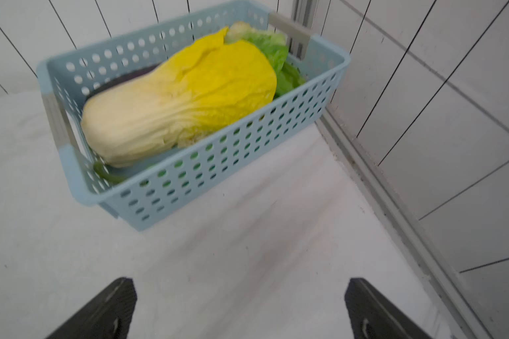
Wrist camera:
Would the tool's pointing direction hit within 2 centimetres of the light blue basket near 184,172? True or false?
False.
